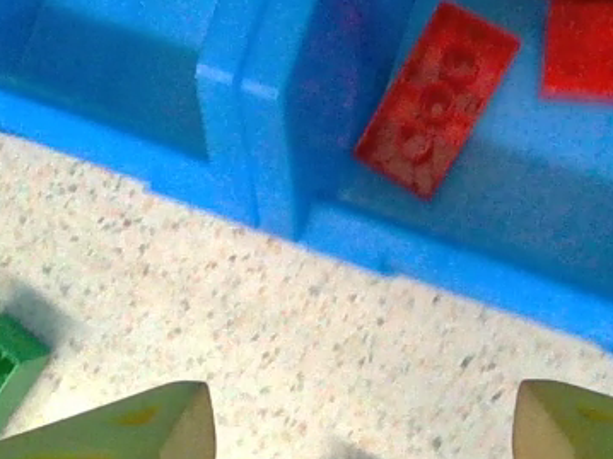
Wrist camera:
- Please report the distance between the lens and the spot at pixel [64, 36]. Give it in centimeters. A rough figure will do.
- approximately 28 centimeters
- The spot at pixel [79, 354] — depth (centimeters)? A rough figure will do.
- approximately 28 centimeters
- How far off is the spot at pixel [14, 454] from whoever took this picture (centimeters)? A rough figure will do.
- approximately 7 centimeters
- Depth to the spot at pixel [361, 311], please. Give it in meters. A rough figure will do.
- approximately 0.26 meters
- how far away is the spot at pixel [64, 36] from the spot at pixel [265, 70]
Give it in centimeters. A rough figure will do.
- approximately 17 centimeters
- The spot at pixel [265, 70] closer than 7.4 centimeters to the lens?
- no
